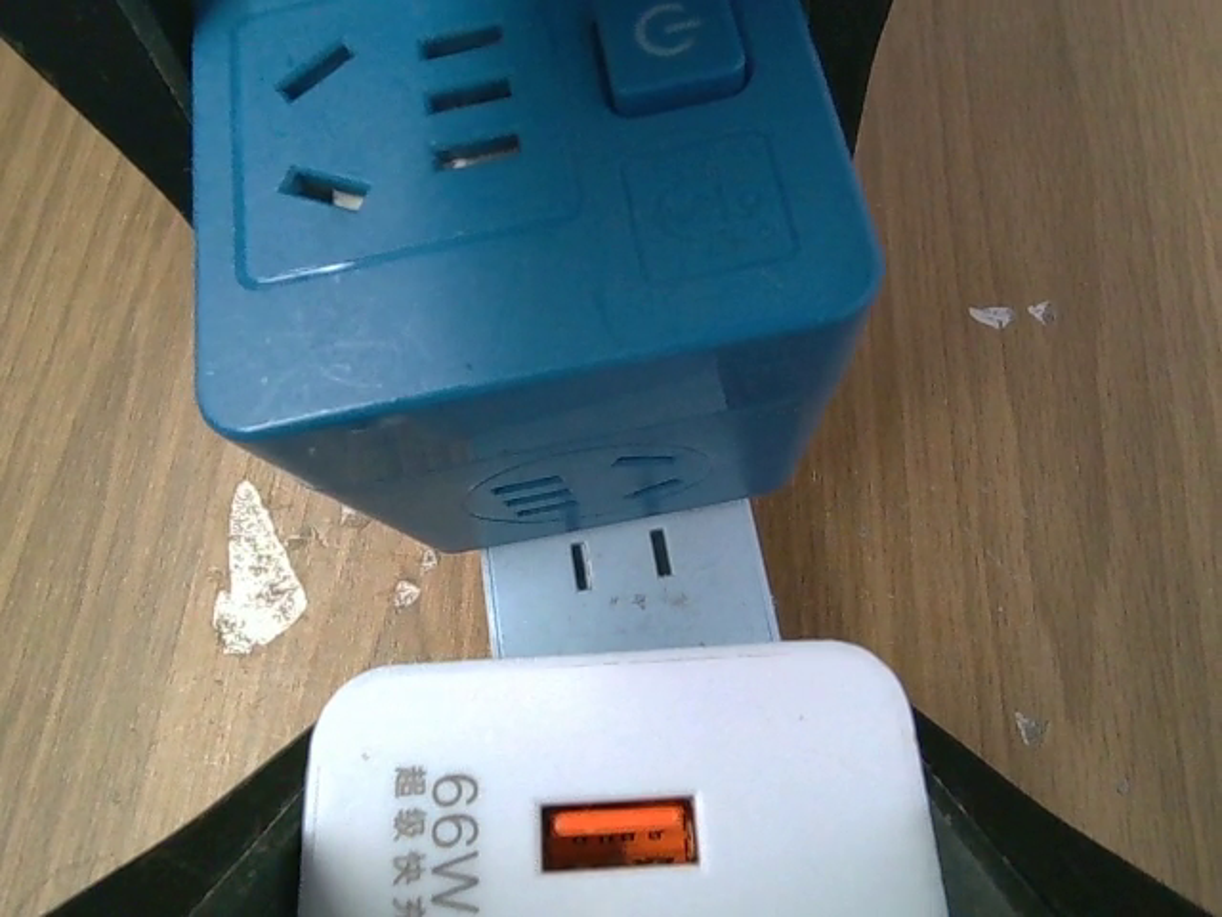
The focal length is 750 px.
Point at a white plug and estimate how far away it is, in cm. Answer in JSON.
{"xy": [728, 782], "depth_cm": 6.0}
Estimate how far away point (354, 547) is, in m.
0.148
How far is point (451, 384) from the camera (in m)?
0.060
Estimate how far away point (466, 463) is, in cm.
7.5
